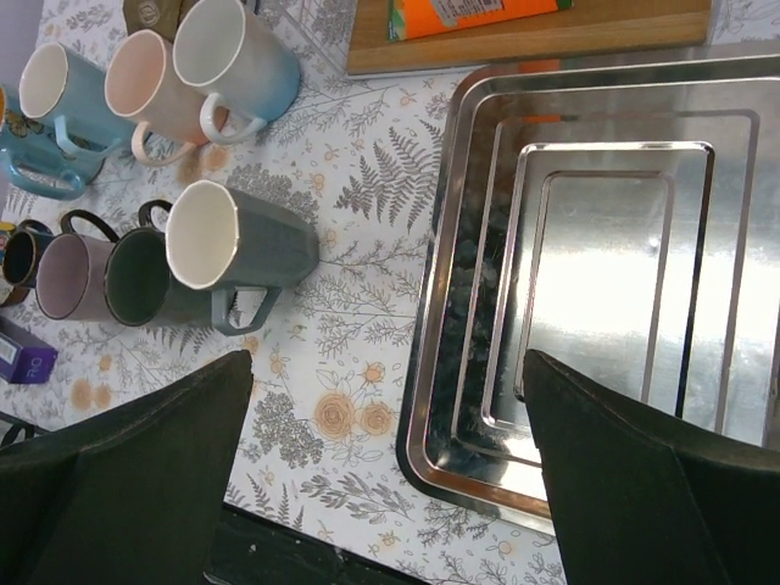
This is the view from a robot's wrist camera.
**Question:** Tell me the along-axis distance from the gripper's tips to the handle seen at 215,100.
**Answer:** 32.7 centimeters

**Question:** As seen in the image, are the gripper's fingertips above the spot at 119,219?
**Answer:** No

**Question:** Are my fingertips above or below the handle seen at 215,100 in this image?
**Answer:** Below

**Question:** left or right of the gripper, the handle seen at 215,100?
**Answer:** Left

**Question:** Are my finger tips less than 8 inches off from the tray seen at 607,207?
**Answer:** No

